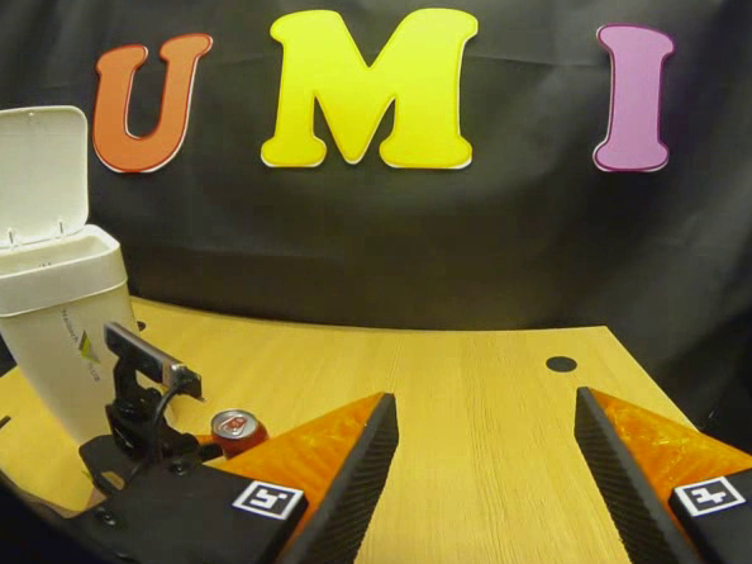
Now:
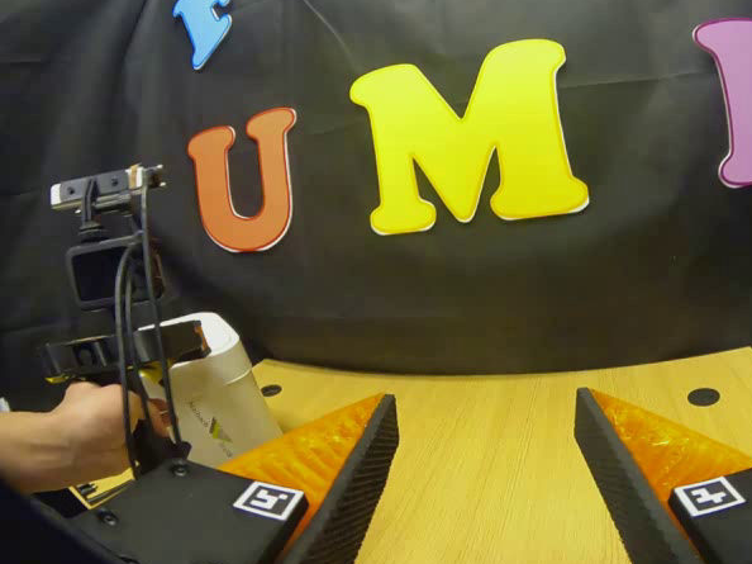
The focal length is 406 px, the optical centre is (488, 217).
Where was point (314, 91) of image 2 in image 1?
[237, 23]
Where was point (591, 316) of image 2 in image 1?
[455, 273]
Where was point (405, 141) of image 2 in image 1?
[312, 80]
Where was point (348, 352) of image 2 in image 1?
[215, 293]
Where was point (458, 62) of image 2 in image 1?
[379, 18]
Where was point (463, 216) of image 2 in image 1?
[352, 157]
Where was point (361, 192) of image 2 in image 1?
[258, 122]
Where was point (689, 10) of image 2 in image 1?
[601, 12]
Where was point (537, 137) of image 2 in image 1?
[435, 96]
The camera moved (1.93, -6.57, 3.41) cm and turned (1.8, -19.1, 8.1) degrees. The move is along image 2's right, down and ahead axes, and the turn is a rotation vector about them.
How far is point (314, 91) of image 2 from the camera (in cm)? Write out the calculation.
Match in image 1: (237, 23)
Lens distortion: too large to triangulate
Depth ≈ 66.7 cm
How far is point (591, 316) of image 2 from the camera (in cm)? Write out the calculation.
Match in image 1: (455, 273)
Lens distortion: too large to triangulate
Depth ≈ 66.9 cm
